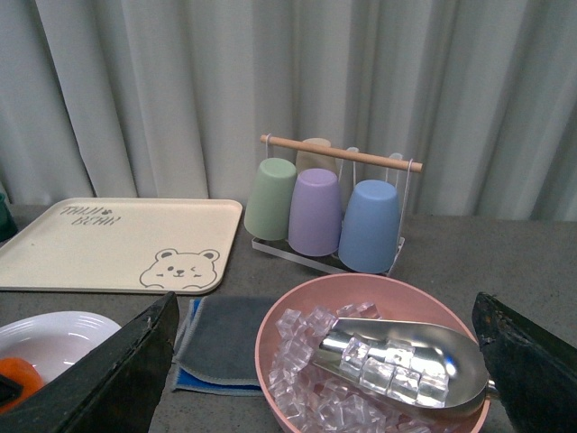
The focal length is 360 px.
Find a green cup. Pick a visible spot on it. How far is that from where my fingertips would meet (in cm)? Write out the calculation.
Where the fingertips would meet: at (317, 301), depth ≈ 10.0 cm
Green cup: at (267, 212), depth ≈ 51.8 cm
Forward = object depth − fingertip depth = 51.8 − 10.0 = 41.8 cm
Right of the fingertips ≈ -3.9 cm
Down from the fingertips ≈ -3.5 cm
Total distance = √(forward² + right² + down²) = √(41.8² + (-3.9)² + (-3.5)²) = 42.1 cm
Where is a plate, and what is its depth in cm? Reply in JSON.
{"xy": [52, 340], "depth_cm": 41.8}
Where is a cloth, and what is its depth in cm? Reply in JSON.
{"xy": [215, 343], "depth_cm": 42.8}
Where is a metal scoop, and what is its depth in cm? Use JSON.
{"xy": [442, 346], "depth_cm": 31.2}
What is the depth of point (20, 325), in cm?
42.0
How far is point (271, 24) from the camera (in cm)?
55.9
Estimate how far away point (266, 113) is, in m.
0.63
